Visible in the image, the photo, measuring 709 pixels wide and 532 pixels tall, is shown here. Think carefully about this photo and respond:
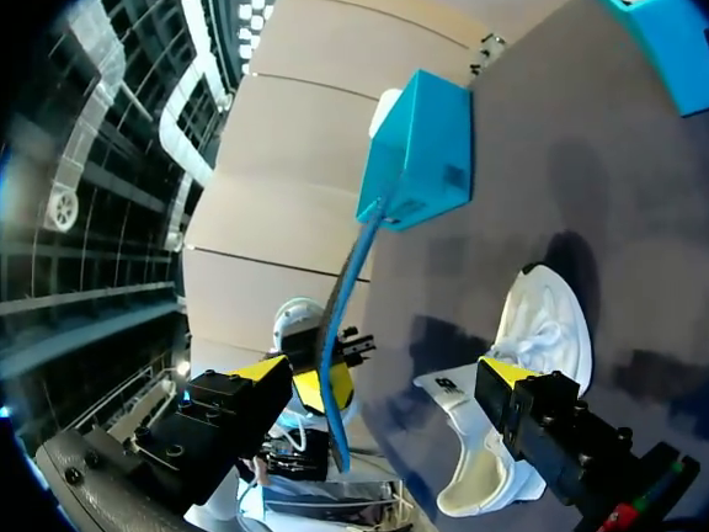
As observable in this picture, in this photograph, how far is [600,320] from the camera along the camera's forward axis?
0.551 feet

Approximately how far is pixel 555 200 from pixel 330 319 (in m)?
0.31

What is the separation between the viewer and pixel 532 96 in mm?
282

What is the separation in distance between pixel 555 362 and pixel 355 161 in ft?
6.31

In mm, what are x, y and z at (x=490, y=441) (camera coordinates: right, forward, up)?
(110, 159, -150)

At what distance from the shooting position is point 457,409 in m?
0.15

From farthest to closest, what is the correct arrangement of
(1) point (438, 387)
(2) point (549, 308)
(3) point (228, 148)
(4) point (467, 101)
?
(3) point (228, 148), (4) point (467, 101), (2) point (549, 308), (1) point (438, 387)

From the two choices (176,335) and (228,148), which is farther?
(176,335)

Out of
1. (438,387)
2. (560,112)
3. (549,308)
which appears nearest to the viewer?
(438,387)

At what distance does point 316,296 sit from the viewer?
177.2cm

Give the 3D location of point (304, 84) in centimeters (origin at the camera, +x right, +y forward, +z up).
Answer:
(-42.3, 160.9, 138.0)

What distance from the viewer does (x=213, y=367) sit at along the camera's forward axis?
1.79 metres

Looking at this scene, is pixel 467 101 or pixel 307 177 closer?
pixel 467 101

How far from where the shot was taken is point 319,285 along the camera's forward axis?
1.75m

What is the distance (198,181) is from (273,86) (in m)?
5.04

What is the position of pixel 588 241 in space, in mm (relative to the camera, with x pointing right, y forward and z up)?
(254, 196, 27)

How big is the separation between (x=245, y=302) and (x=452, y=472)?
1.69 metres

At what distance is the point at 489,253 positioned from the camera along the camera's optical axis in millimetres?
371

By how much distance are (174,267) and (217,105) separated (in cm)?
438.5

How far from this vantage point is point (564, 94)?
21.6 cm

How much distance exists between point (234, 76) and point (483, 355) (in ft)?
23.36

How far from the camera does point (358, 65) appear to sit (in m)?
1.58

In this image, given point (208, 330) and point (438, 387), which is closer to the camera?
point (438, 387)
